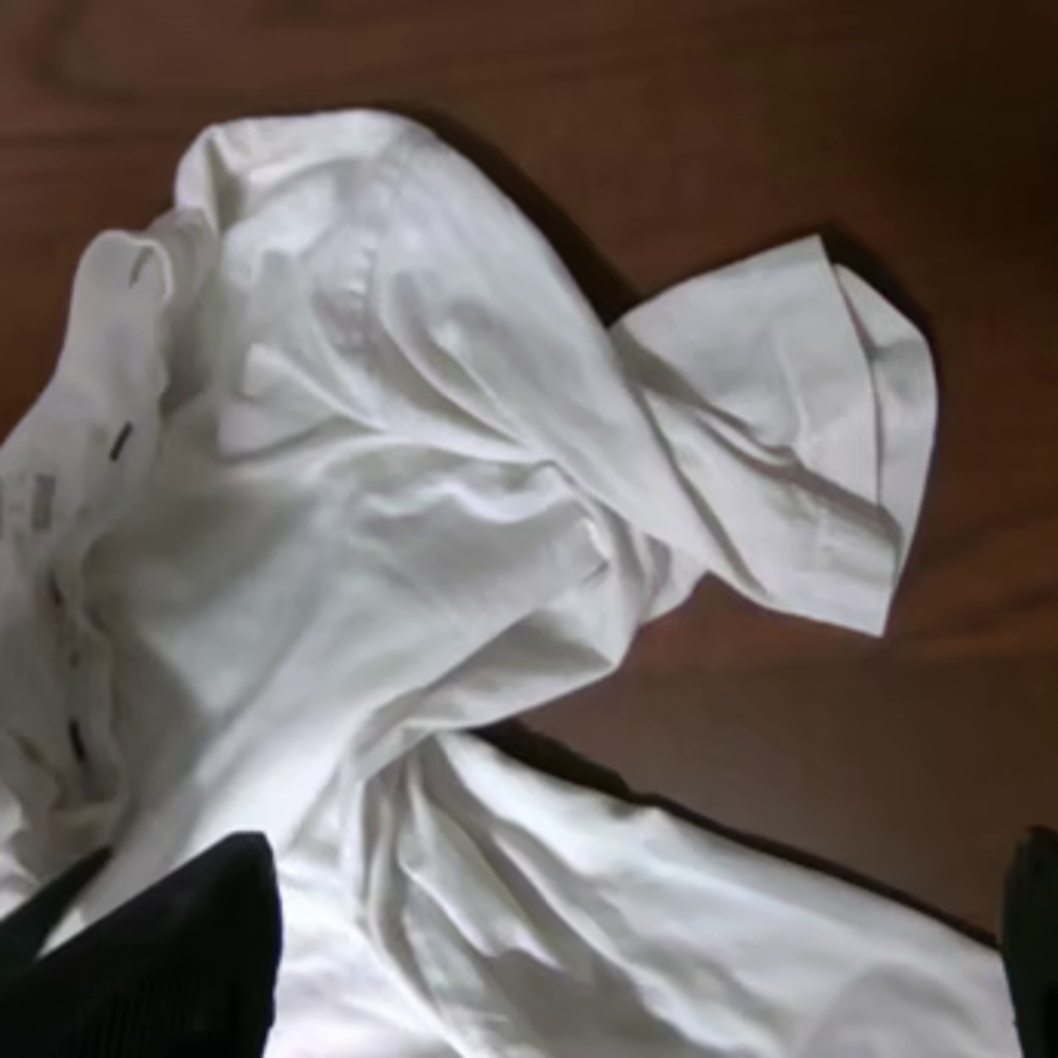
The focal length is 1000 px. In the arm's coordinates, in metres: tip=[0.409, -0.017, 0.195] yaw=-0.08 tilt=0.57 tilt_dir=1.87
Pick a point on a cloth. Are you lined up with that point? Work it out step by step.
Cloth: pixel (360, 489)
Going straight down, the gripper lands at: (797, 732)
Error right in the image ≈ -0.141 m
Error up in the image ≈ 0.075 m
Image right, in the arm's axes = (cos(yaw), sin(yaw)) = (cos(-0.08), sin(-0.08)) = (0.997, -0.080)
Image up, in the arm's axes = (-sin(yaw), cos(yaw)) = (0.080, 0.997)
Move = error right × image right + error up × image up = -0.141 × (0.997, -0.080) + 0.075 × (0.080, 0.997) = (-0.135, 0.086) m
Goal = tip + move = (0.409, -0.017) + (-0.135, 0.086) = (0.274, 0.069) m
Distance to move = √((-0.135)² + 0.086²) = 0.160 m
Lined up (within 0.02 m)? 0.160 ≥ 0.02, so no
